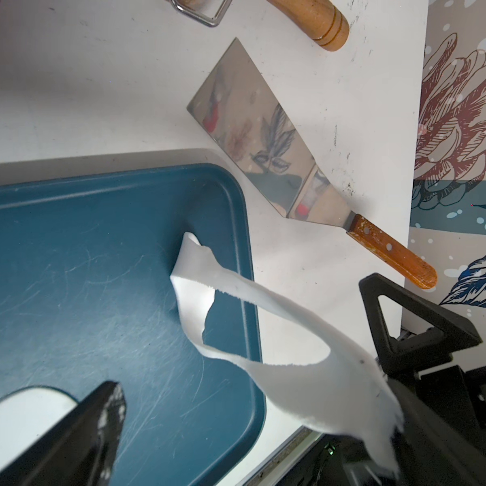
Input: hmm, the blue tray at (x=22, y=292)... left of my hand or right?
Output: left
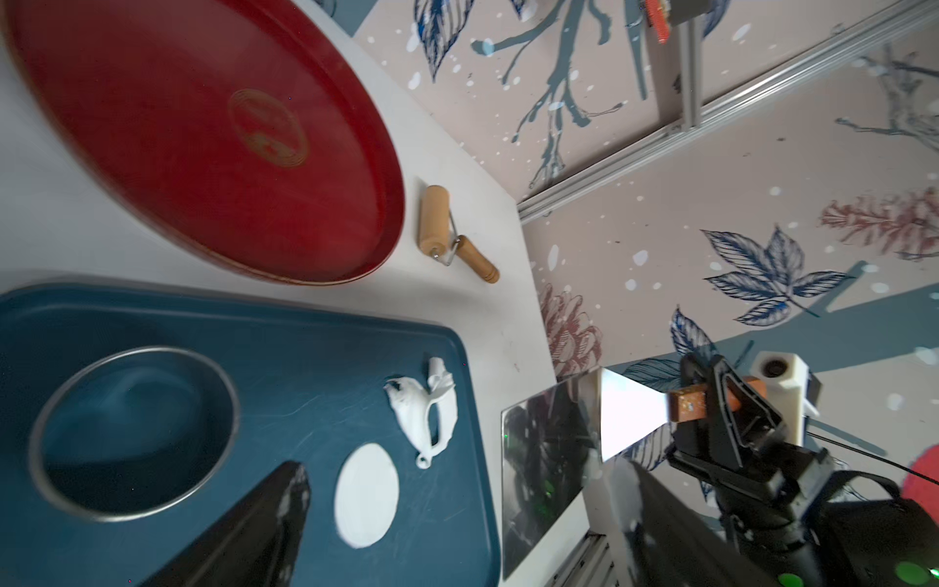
Input: hmm, the blue tray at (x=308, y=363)... left of my hand or right?
Output: left
